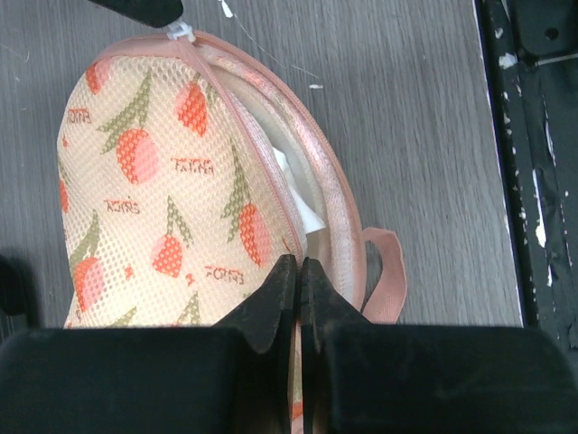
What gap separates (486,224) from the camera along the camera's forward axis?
0.209 m

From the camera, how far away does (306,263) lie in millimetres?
134

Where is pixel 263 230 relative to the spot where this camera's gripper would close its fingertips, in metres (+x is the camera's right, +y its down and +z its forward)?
(-0.013, -0.014, 0.005)

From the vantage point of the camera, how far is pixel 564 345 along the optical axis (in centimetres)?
19.6

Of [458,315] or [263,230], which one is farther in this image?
[458,315]

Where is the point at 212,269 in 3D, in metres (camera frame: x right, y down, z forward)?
(-0.034, 0.024, 0.175)

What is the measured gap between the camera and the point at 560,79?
19.9cm

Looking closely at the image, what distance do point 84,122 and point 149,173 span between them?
1.57 inches

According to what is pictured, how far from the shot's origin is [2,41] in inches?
12.47

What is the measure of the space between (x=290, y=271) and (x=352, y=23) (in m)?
0.178

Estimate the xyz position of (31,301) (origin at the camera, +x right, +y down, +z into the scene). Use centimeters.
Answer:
(-19.4, 6.4, 29.8)

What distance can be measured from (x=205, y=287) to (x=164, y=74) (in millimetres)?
92

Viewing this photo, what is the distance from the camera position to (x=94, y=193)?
0.198 meters

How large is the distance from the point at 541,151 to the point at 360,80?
0.107 meters

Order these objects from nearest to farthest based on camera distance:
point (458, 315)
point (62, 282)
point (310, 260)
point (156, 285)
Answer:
point (310, 260), point (156, 285), point (458, 315), point (62, 282)

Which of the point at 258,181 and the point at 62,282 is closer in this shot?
the point at 258,181

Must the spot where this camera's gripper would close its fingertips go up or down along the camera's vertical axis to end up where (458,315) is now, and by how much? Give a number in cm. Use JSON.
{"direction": "down", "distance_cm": 3.6}

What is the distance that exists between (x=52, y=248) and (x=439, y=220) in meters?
0.272

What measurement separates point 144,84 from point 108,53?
0.025m

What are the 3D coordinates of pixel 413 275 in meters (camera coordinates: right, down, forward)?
(0.071, 0.033, 0.219)

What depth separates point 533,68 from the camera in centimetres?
20.4

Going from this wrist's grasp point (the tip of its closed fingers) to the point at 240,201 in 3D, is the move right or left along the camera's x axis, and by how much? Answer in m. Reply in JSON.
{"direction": "left", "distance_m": 0.023}

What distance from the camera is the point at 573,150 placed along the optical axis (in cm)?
19.7

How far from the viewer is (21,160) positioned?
1.005 ft

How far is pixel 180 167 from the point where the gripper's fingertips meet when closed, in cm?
6.7

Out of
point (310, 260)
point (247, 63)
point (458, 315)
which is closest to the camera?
point (310, 260)

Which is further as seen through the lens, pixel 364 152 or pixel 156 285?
pixel 364 152
